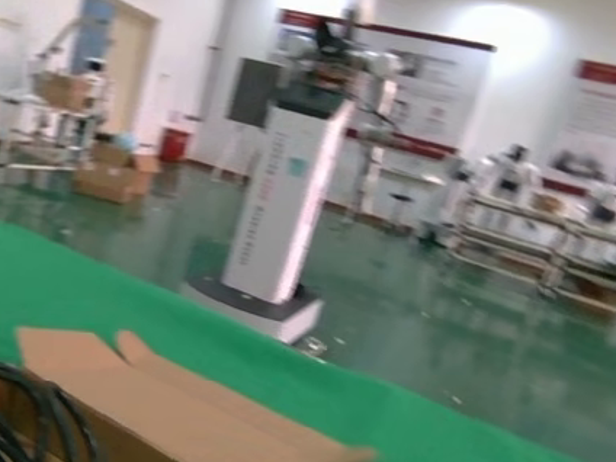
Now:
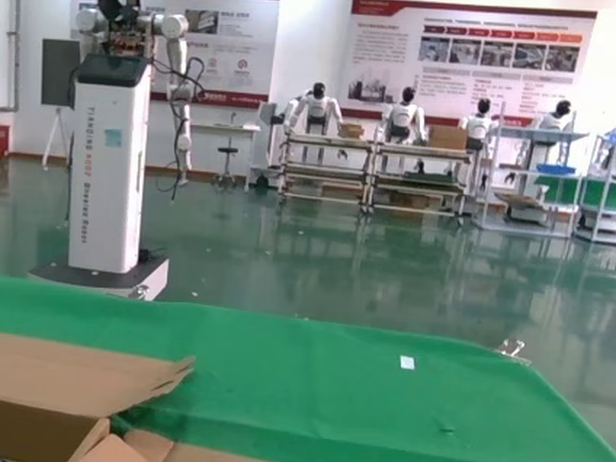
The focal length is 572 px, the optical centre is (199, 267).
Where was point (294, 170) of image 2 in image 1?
[470, 233]
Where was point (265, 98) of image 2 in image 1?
[453, 150]
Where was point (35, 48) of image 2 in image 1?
[232, 65]
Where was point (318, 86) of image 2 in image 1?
[518, 149]
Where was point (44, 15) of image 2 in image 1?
[247, 35]
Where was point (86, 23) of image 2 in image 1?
[294, 50]
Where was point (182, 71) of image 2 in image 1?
[381, 112]
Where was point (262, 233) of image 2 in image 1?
[419, 291]
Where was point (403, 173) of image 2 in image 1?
[600, 262]
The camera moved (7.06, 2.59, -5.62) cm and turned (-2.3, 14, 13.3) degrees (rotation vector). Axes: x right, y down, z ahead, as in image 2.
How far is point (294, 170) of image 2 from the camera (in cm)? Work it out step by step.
In image 1: (470, 233)
Lens distortion: small
With the camera's turn undone = (470, 233) rotated by (2.3, -14, -13.3) degrees = (300, 172)
Disparity in x = 300 - 294 = 6 px, too small to triangulate
Depth ~ 615.4 cm
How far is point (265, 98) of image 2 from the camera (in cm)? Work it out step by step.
In image 1: (453, 150)
Lens distortion: small
With the camera's turn undone = (453, 150) rotated by (2.3, -14, -13.3) degrees = (269, 98)
Disparity in x = 269 - 265 = 4 px, too small to triangulate
Depth ~ 641.5 cm
